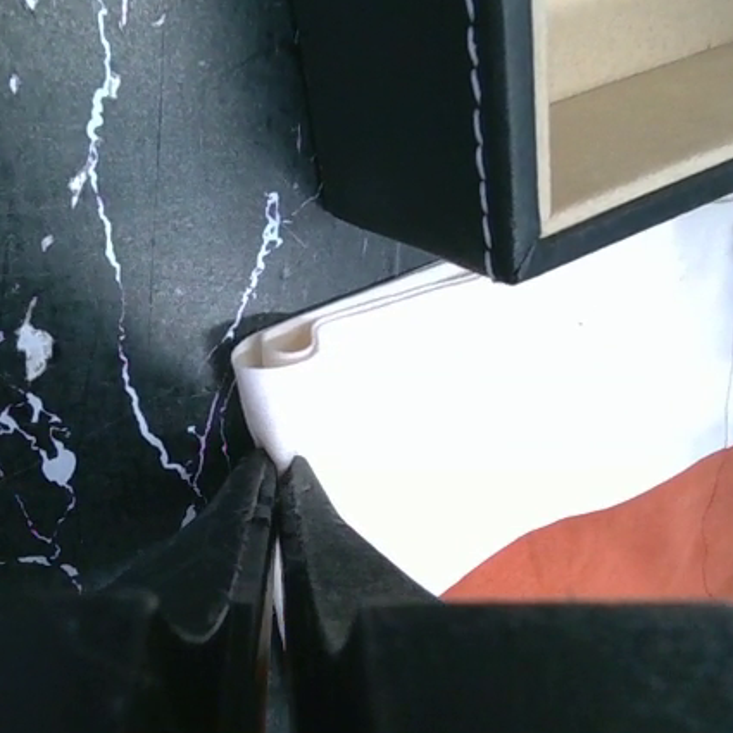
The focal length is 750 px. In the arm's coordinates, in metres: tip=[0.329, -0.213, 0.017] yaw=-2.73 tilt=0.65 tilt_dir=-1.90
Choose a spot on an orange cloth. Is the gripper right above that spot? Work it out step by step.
Orange cloth: pixel (657, 549)
Spot straight below the gripper: (272, 466)
Gap right in the picture: about 0.127 m
Gap up in the picture: about -0.061 m
Picture right, in the arm's axes = (cos(yaw), sin(yaw)) = (cos(-2.73), sin(-2.73)) = (-0.916, -0.400)
Picture up, in the arm's axes = (-sin(yaw), cos(yaw)) = (0.400, -0.916)
Move = gap right * picture right + gap up * picture up = 0.127 * (-0.916, -0.400) + (-0.061) * (0.400, -0.916) = (-0.141, 0.005) m
New position = tip + move = (0.329, -0.213) + (-0.141, 0.005) = (0.188, -0.208) m
Length of the move = sqrt((-0.141)^2 + 0.005^2) = 0.141 m
Lined up (within 0.02 m)? 0.141 >= 0.02, so no
